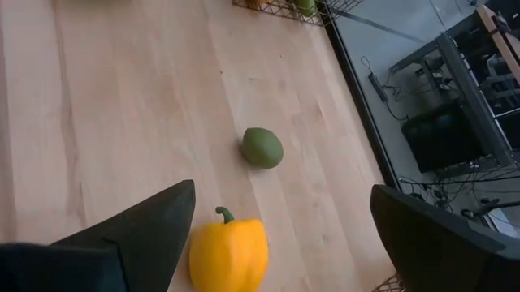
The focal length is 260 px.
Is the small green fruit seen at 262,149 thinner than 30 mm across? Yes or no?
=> No.
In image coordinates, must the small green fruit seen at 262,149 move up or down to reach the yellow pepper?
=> Down.
